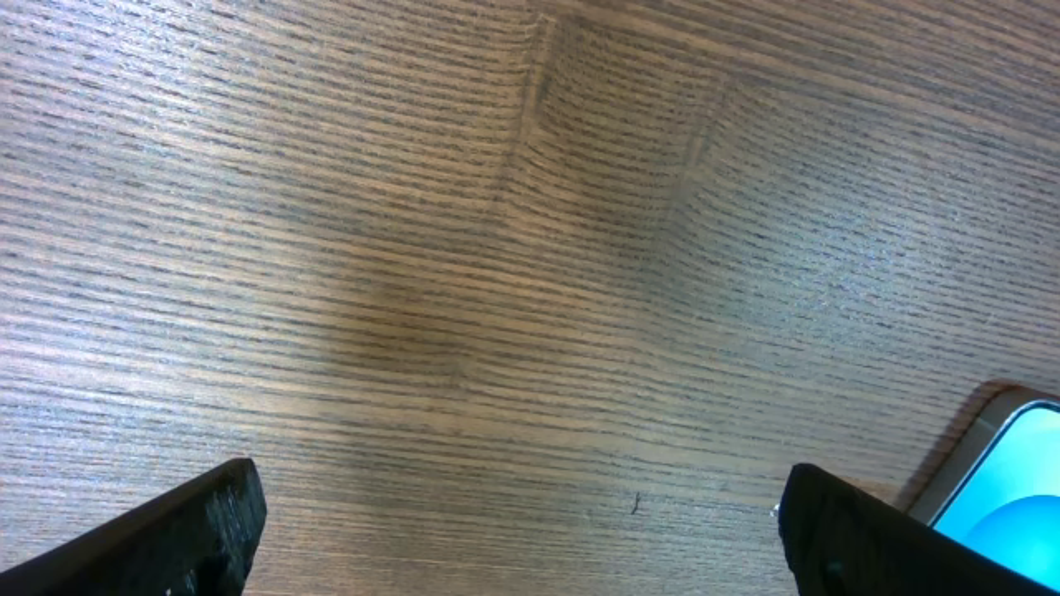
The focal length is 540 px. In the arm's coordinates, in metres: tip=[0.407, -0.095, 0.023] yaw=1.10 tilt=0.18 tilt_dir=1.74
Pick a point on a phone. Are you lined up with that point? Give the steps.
Phone: at (987, 502)
Spot straight below the gripper: (505, 390)
Offset right in the picture: about 0.140 m
Offset up in the picture: about -0.043 m
Picture right, in the arm's axes = (cos(yaw), sin(yaw)) = (cos(1.10), sin(1.10)) = (0.454, 0.891)
Picture up, in the arm's axes = (-sin(yaw), cos(yaw)) = (-0.891, 0.454)
Move = offset right * picture right + offset up * picture up = 0.140 * (0.454, 0.891) + (-0.043) * (-0.891, 0.454) = (0.102, 0.105) m
Goal = tip + move = (0.407, -0.095) + (0.102, 0.105) = (0.509, 0.010) m
Length of the move = sqrt(0.102^2 + 0.105^2) = 0.146 m
Lined up (within 0.02 m)? 0.146 >= 0.02, so no
